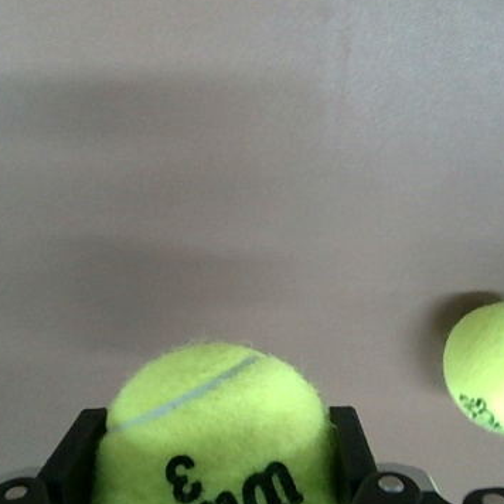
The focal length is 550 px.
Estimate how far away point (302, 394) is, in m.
0.137
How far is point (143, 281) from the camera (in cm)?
30.9
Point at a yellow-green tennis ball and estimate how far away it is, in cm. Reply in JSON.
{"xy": [214, 455], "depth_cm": 12.0}
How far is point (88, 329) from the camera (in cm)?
31.8
